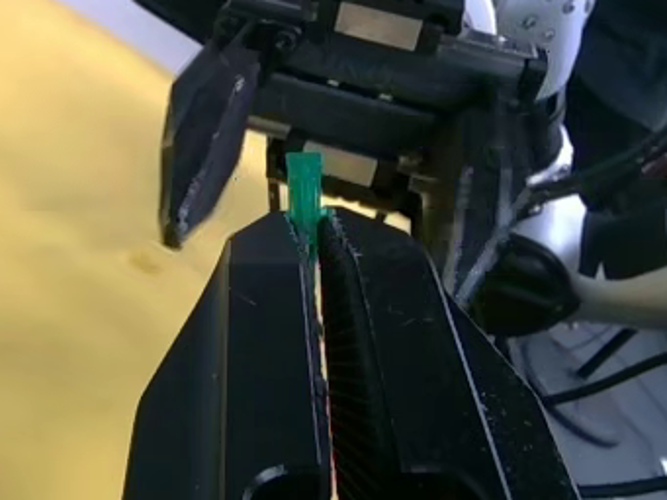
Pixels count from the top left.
whats closer to the camera pixel [345, 182] or pixel [368, 307]
Use a full sentence. -> In this photo, of pixel [345, 182] and pixel [368, 307], the one closer to the camera is pixel [368, 307].
Next: pixel [194, 370] or pixel [398, 83], which is closer to the camera? Use a full sentence. -> Comparing pixel [194, 370] with pixel [398, 83], the nearer to the camera is pixel [194, 370].
Determine the distance from pixel [198, 350] to pixel [527, 420]. Use a full sentence. -> A straight line from pixel [198, 350] to pixel [527, 420] would be 2.8 cm long.
Quick one: depth of pixel [198, 350]? Use a full sentence. -> In camera coordinates, pixel [198, 350] has a depth of 6.9 cm.
Give the depth of pixel [509, 297] relative to the camera. Use a full sentence. -> The camera is separated from pixel [509, 297] by 37.8 cm.
What's the distance between pixel [398, 83] and pixel [194, 370]? Use a full sentence. -> From pixel [398, 83] to pixel [194, 370] it is 12.7 cm.
